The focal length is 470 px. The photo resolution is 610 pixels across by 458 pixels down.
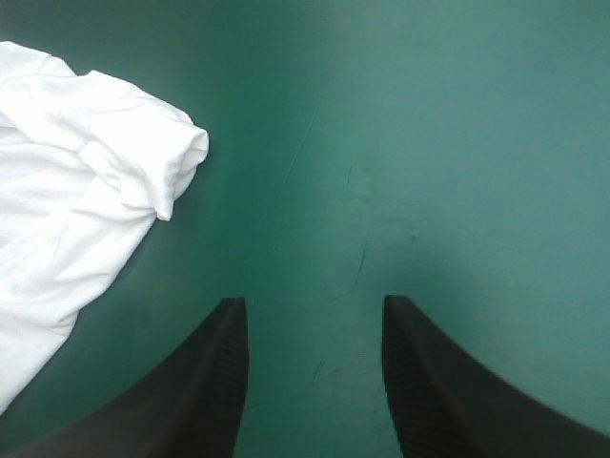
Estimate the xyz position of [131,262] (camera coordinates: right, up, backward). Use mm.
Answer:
(-139, -45, -380)

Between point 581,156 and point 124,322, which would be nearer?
point 581,156

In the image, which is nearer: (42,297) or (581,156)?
(581,156)

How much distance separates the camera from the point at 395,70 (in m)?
0.346

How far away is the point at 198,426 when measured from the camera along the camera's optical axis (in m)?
0.077

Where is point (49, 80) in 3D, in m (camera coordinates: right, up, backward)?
(-0.214, 0.106, -0.399)

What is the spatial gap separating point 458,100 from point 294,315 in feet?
0.632

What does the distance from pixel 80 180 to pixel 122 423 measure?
0.368 metres

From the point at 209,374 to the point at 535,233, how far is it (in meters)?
0.283

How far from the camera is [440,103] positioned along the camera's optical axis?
1.102 ft

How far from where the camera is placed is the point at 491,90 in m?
0.329

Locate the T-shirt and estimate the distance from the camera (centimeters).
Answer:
[68,180], 39.8 centimeters

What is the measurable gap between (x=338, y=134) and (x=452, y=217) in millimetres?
101

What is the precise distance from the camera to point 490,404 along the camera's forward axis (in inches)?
2.84

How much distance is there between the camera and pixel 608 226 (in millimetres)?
303

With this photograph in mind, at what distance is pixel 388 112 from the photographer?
344mm

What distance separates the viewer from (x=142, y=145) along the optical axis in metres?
0.345
